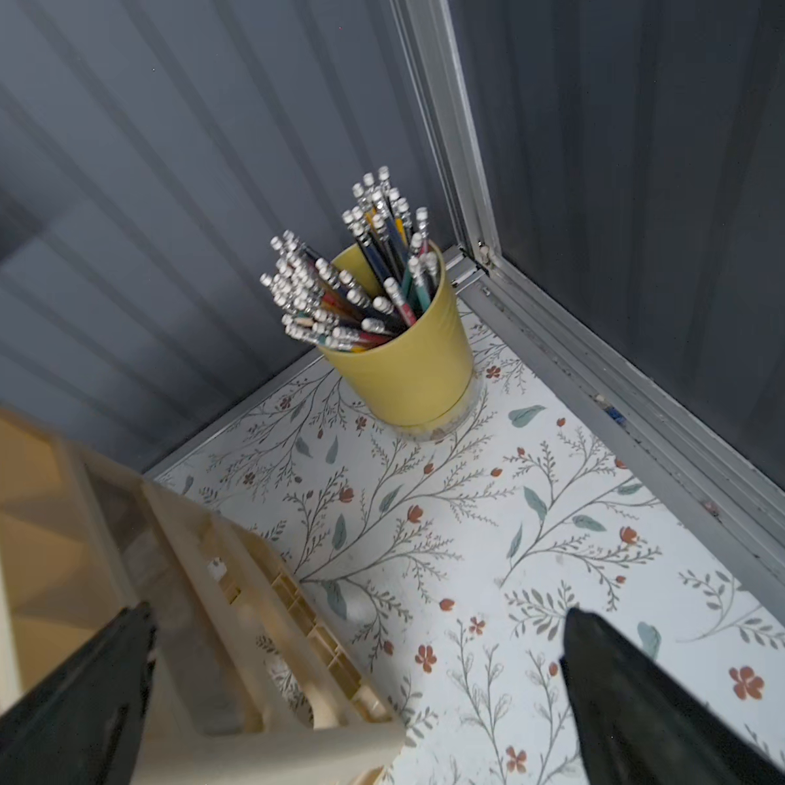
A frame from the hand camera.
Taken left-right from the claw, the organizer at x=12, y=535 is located 14.2 cm to the left.
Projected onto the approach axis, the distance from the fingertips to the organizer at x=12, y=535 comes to 6.9 cm.
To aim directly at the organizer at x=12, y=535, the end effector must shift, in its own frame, down.
